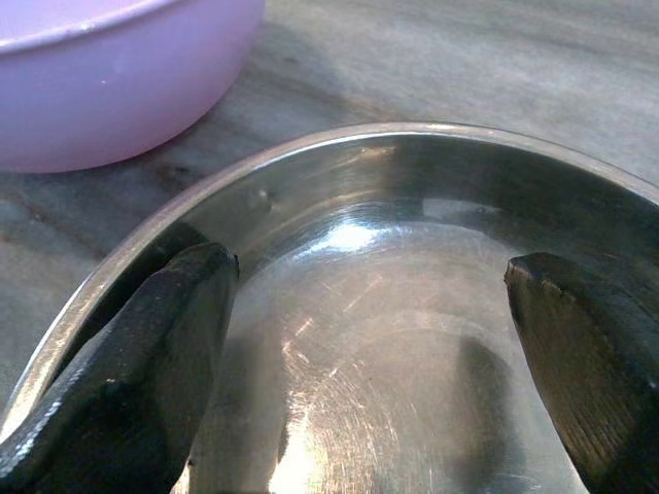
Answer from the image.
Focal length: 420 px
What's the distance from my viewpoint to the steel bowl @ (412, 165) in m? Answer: 0.117
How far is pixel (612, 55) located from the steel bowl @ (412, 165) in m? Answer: 0.140
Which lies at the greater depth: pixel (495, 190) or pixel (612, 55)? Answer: pixel (612, 55)
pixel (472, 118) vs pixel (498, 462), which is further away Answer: pixel (472, 118)
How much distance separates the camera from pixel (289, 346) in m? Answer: 0.110
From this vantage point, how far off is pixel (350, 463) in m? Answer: 0.095
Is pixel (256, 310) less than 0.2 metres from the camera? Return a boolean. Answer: true
